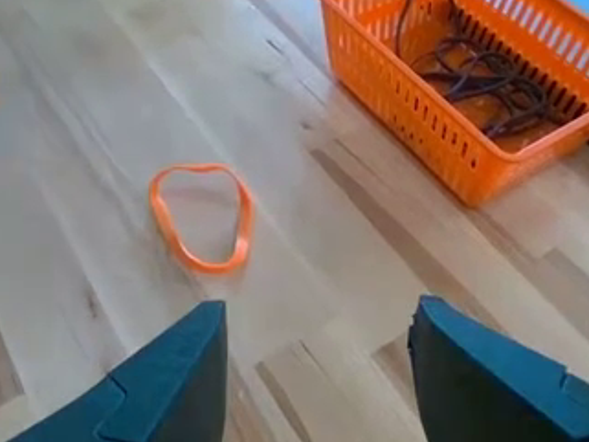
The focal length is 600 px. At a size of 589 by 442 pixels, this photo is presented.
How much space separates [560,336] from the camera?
0.896ft

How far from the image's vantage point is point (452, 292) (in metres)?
0.28

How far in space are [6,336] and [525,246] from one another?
249 millimetres

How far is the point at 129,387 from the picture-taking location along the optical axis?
0.223 feet

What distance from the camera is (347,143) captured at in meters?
0.34

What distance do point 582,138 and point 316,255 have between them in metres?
0.15

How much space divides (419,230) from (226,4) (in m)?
0.21

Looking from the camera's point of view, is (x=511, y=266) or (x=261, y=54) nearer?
(x=511, y=266)

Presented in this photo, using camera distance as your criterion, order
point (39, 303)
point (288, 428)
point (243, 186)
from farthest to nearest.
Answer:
point (243, 186)
point (39, 303)
point (288, 428)

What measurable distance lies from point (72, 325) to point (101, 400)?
21.4 centimetres

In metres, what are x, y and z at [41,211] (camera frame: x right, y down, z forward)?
(-0.129, -0.005, 0.297)

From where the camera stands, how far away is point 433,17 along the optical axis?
38.7 centimetres

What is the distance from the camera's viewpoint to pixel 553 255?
0.978 ft

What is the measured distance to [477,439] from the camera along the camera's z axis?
0.258ft

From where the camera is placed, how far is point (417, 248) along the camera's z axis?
0.974 feet

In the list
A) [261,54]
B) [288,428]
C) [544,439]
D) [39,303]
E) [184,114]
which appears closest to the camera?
[544,439]

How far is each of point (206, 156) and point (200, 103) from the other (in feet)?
0.14

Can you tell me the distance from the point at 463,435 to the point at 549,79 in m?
0.31

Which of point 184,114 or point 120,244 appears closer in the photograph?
point 120,244

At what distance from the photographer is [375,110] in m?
0.34

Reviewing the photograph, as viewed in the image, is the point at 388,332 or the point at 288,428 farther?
the point at 388,332

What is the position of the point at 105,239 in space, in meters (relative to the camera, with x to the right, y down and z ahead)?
(-0.093, 0.009, 0.290)

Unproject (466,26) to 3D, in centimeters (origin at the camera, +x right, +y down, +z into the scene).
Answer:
(10.8, -12.3, 38.0)
